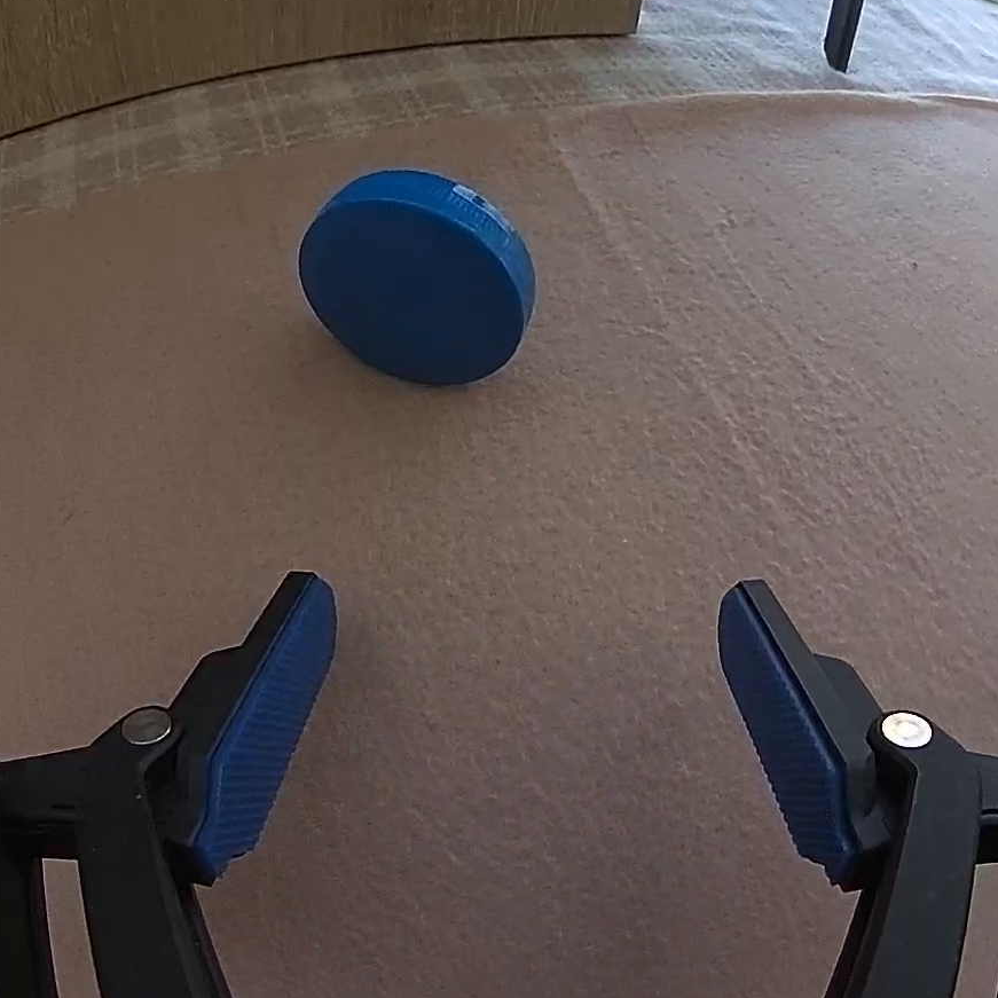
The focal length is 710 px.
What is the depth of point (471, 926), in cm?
10.1
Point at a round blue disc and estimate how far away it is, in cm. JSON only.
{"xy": [418, 277], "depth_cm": 13.5}
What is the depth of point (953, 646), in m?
0.15
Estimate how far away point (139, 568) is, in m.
0.12
